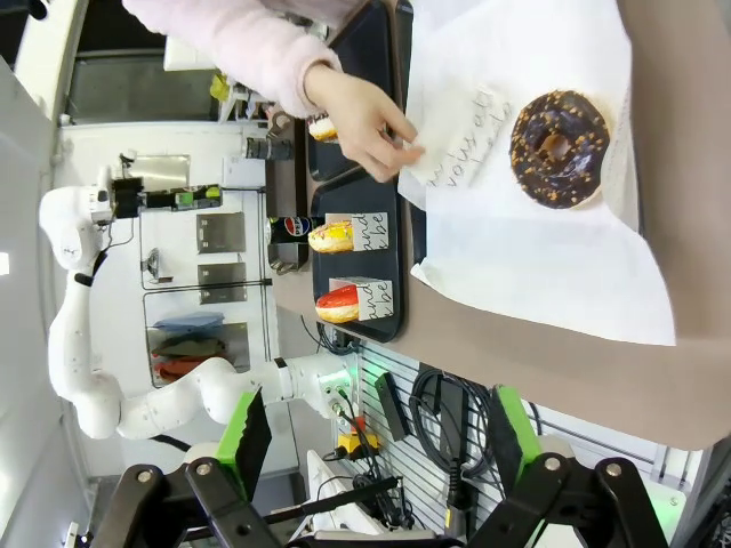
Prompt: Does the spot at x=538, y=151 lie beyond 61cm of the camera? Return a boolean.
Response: False

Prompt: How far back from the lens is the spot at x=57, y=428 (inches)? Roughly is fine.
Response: 114in

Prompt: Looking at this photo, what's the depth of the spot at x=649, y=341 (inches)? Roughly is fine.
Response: 9in

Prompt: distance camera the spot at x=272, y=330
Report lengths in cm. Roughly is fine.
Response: 384cm

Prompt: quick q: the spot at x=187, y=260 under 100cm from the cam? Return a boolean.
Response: False

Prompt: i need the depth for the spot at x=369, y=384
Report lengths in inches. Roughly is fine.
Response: 37in

